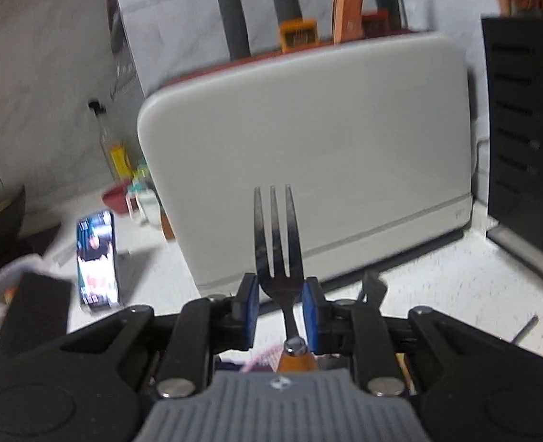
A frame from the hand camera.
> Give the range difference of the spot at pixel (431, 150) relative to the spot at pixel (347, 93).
Roughly 2.1 inches.
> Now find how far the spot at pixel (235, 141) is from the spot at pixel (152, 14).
Roughly 8.9 inches.
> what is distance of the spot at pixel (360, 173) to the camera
Roughly 14.7 inches.
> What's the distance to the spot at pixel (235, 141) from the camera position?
Roughly 12.8 inches.
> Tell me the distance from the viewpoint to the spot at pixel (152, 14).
Roughly 14.9 inches.
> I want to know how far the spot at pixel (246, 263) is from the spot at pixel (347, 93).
Roughly 8.2 inches.
